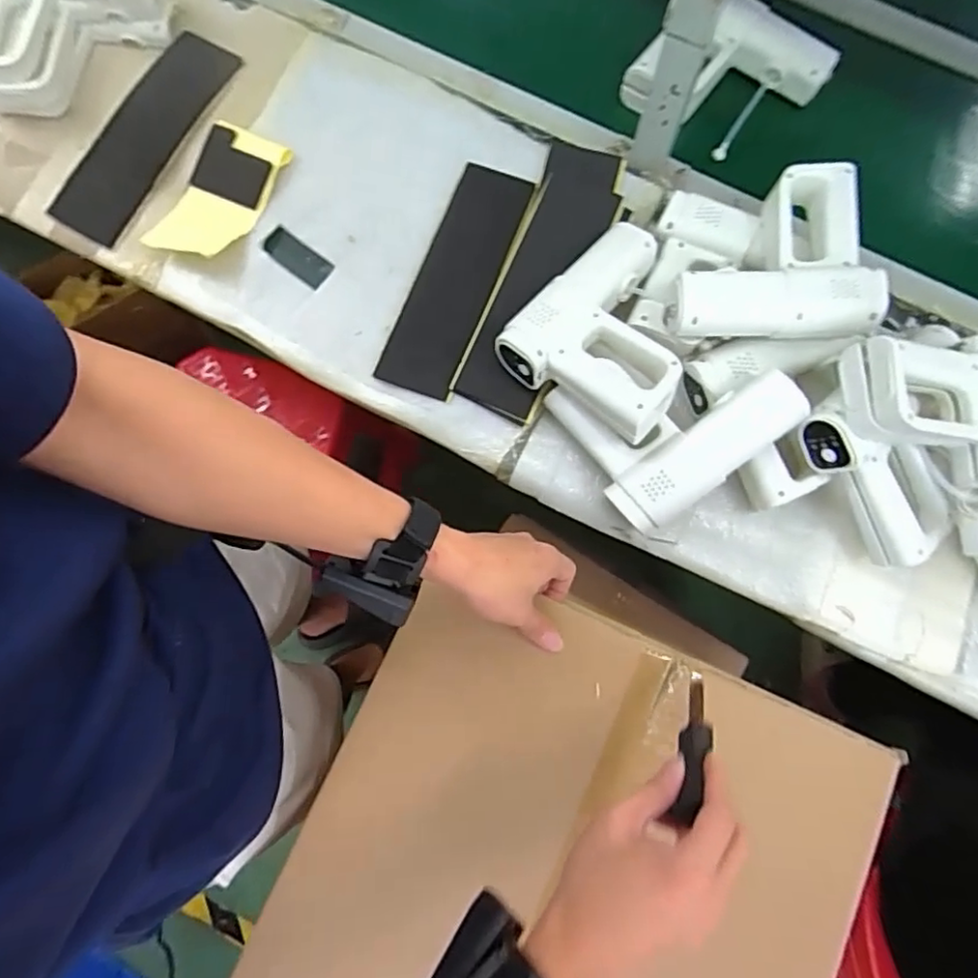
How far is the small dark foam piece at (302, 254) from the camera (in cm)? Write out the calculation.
Edge pixels: (267, 235), (327, 279)
Physical size ~ 9.0 cm
Size in the image = sqrt((327 - 267)**2 + (279 - 235)**2) = 74 px
Focal length ~ 630 px
Distance from the camera = focal length * physical size / size in the image = 630 * 9.0 / 74 = 76.6 cm
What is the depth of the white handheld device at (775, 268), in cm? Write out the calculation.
Edge pixels: (674, 286), (889, 286)
Physical size ~ 23.0 cm
Size in the image = 889 - 674 = 215 px
Distance from the camera = focal length * physical size / size in the image = 630 * 23.0 / 215 = 67.4 cm
